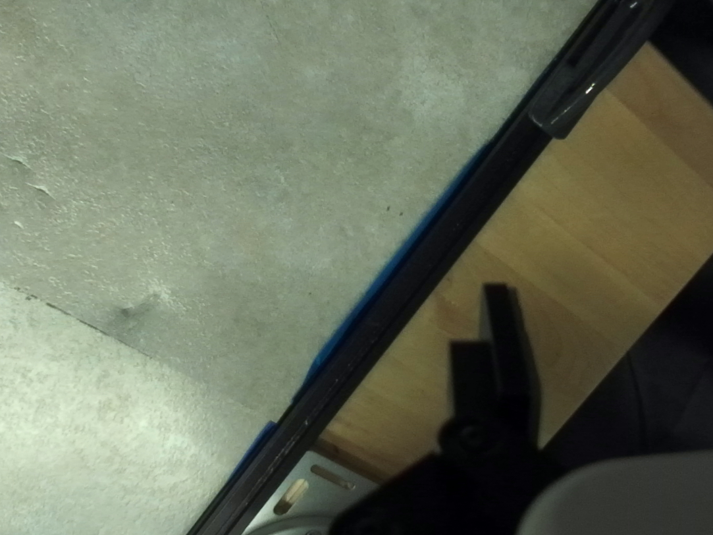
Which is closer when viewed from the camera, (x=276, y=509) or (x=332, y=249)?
(x=332, y=249)

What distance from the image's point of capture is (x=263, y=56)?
337 millimetres

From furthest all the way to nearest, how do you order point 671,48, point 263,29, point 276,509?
point 276,509, point 671,48, point 263,29

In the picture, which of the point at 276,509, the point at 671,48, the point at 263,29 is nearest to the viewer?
the point at 263,29

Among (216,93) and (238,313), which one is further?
(238,313)

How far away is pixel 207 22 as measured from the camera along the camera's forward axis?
330mm

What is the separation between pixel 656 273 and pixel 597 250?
0.042 meters

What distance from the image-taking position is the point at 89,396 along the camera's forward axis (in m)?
0.387

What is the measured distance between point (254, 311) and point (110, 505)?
0.473 feet

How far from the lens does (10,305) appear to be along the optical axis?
36.5 centimetres

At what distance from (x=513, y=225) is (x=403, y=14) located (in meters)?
0.126

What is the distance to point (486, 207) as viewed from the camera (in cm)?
35.7

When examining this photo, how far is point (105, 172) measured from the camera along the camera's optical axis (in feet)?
1.142

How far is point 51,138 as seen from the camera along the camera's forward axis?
34.0cm

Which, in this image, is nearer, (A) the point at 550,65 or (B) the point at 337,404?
(A) the point at 550,65

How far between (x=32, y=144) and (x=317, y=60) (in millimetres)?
137

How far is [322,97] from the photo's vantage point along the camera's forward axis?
34.7 cm

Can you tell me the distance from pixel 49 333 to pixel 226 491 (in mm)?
131

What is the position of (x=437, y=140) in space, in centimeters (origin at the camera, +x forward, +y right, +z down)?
(35.9, 4.2, -6.5)

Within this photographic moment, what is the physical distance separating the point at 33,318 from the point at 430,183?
212 mm

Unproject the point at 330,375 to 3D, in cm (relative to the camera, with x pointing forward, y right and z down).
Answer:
(38.2, -1.3, 5.9)

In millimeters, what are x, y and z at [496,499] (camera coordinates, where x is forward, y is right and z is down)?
(94, 19, 32)

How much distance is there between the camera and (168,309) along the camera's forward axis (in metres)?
0.375
